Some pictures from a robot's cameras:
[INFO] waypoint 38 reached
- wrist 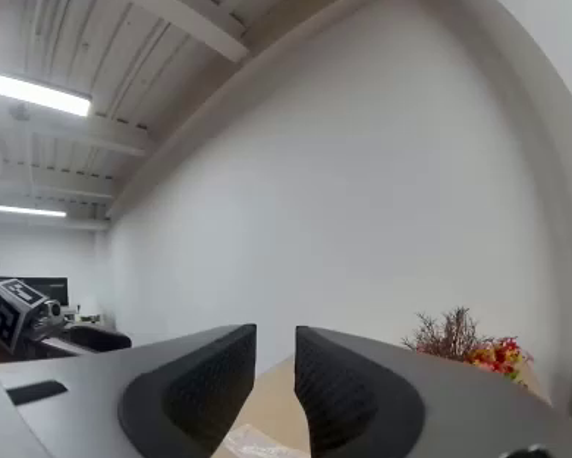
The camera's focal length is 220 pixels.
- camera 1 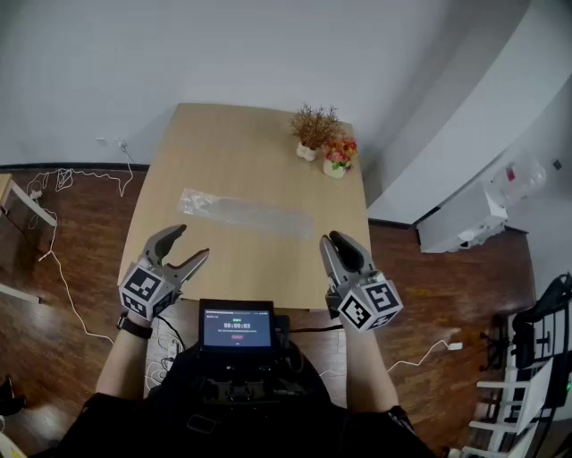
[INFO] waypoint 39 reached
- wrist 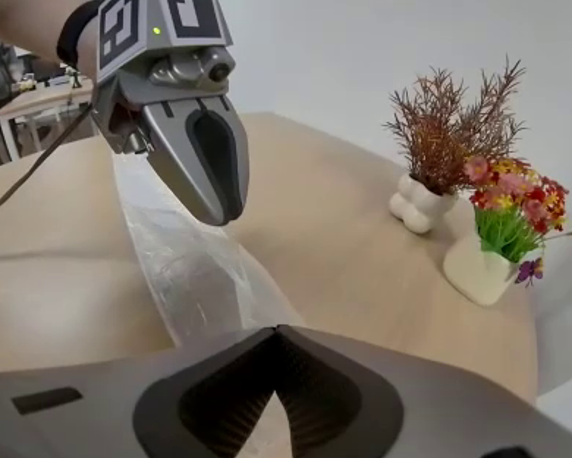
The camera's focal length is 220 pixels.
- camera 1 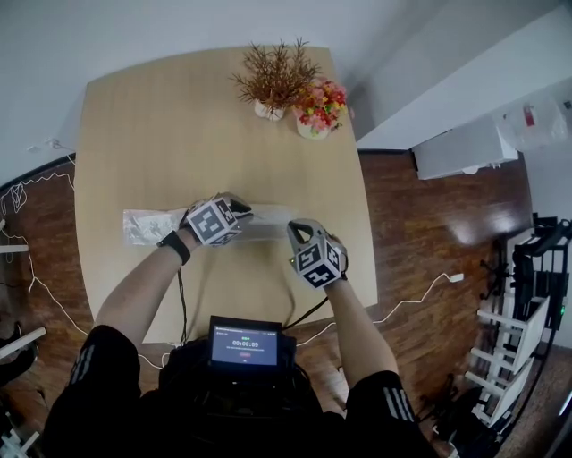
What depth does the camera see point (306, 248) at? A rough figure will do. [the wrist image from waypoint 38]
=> It's about 1.13 m away.
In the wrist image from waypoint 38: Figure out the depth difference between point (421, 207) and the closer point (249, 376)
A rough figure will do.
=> My estimate is 0.73 m.
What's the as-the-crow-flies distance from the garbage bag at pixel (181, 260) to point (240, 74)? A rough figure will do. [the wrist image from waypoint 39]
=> About 1.06 m apart.
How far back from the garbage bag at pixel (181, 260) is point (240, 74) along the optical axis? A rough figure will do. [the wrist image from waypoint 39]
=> Something like 0.69 m.
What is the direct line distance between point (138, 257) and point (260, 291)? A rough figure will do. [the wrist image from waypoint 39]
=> Around 0.15 m.
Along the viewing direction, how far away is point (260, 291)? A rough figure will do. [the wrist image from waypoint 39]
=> Its depth is about 0.23 m.
